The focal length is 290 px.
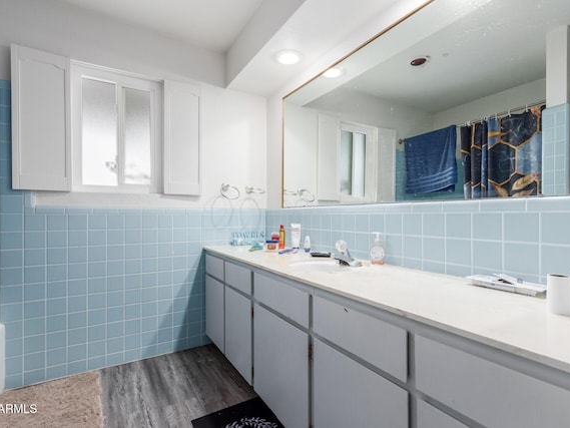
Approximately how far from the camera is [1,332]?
1749 millimetres

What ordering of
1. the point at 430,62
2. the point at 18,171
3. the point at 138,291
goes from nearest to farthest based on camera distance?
the point at 430,62
the point at 18,171
the point at 138,291

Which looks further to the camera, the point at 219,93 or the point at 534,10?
the point at 219,93

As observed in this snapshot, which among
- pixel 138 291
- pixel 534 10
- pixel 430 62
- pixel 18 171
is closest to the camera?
pixel 534 10

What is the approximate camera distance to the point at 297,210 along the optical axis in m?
2.35

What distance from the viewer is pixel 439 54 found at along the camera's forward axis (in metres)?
1.38

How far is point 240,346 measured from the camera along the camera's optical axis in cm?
178

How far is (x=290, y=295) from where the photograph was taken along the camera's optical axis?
4.30 feet

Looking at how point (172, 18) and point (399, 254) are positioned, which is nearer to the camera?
point (399, 254)

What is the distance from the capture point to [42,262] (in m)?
1.90

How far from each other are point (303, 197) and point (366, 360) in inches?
58.9

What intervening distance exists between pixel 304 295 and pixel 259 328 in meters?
0.49

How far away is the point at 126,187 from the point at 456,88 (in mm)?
2236

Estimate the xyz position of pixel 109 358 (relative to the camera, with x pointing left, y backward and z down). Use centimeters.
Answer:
(127, -210, 105)

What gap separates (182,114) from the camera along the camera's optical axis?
7.68 feet

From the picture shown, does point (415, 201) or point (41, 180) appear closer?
point (415, 201)

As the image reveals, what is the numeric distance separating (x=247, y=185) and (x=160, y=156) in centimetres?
76

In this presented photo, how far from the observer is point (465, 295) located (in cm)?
97

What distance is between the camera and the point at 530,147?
1060 millimetres

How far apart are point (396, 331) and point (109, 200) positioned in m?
2.09

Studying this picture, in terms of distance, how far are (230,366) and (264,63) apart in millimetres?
2233

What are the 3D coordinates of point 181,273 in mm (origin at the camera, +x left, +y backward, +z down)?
(837, -2347, 480)

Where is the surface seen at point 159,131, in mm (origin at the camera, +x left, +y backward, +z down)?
(1007, -2326, -661)
